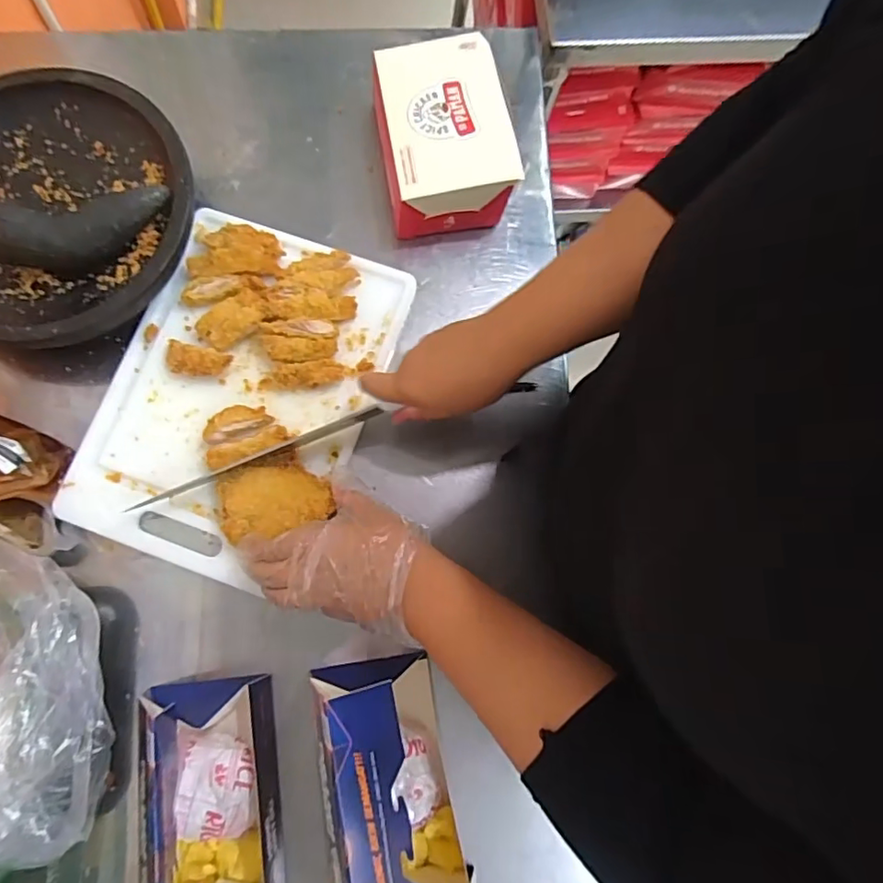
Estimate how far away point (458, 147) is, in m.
0.546
